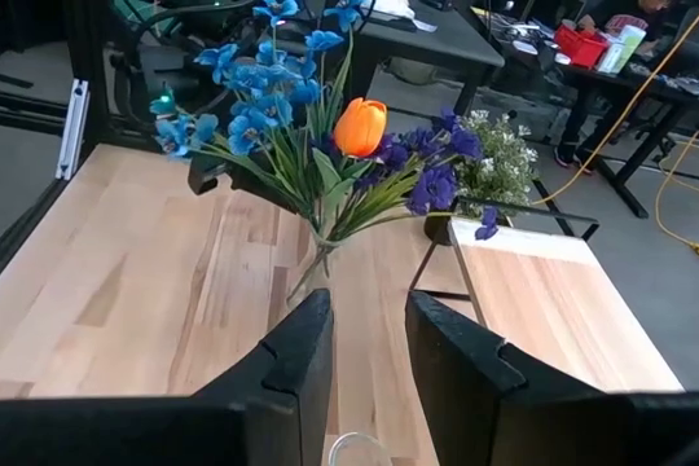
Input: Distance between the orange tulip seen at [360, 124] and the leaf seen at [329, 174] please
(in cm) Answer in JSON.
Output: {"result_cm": 5.9}
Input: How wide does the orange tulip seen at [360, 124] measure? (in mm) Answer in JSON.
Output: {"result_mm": 35}
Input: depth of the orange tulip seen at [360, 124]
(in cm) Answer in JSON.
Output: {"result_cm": 30.7}
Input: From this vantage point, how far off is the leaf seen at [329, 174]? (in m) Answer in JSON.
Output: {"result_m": 0.352}
